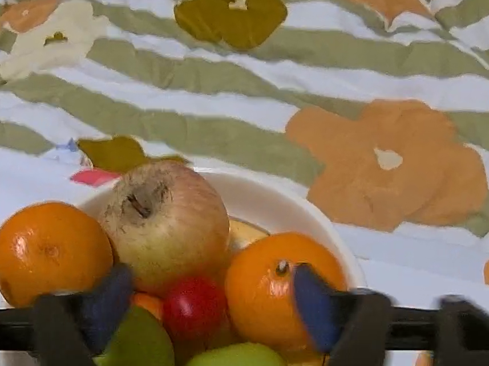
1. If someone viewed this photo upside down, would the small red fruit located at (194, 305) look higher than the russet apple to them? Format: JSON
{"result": "yes"}
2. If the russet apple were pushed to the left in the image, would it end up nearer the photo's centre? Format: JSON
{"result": "no"}
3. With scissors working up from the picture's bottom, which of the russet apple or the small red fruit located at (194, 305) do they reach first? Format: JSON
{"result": "the small red fruit"}
